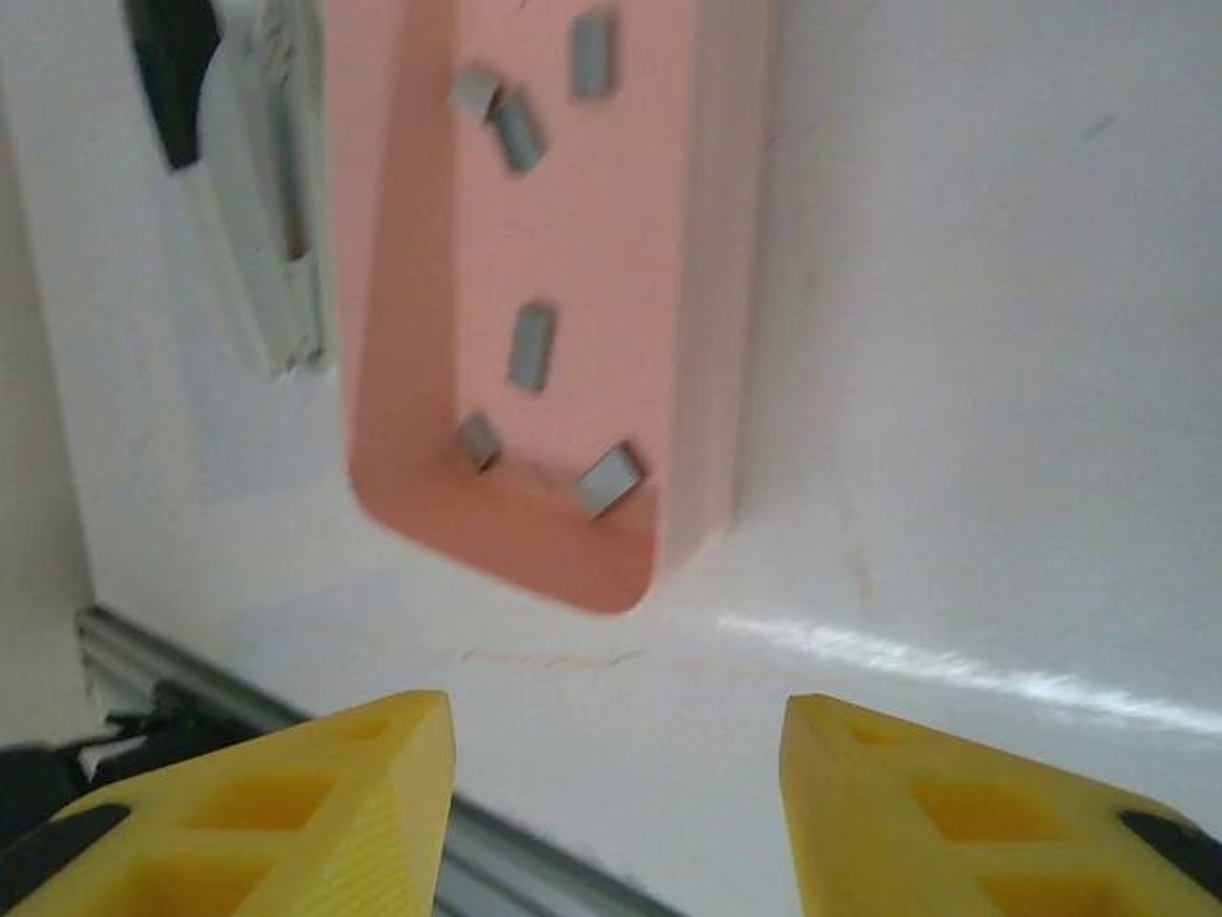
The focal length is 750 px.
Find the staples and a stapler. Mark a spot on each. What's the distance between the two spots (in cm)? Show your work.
Staples: at (531, 350), depth ≈ 23.4 cm
Stapler: at (270, 211), depth ≈ 29.0 cm
Difference in the image plane ≈ 12.4 cm
Depth difference = 29.0 - 23.4 = 5.6 cm
Straight-line distance = √(difference in the image plane² + depth difference²) = √(12.4² + 5.6²) = 13.6 cm
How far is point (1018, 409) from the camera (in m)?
0.154
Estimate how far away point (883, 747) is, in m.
0.075
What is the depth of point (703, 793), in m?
0.228
